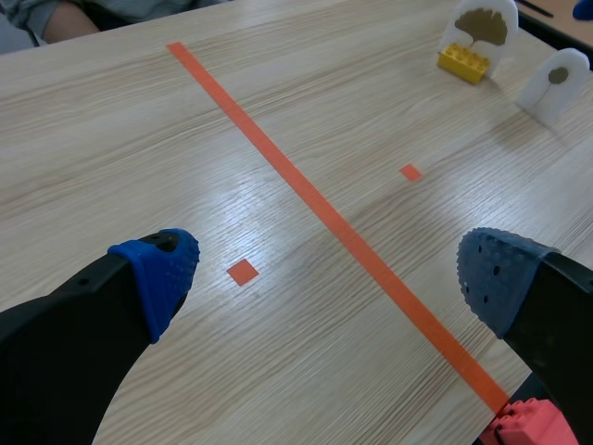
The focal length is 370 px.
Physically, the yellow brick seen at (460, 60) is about 7 centimetres in length.
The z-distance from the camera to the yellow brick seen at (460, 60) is 50 centimetres.
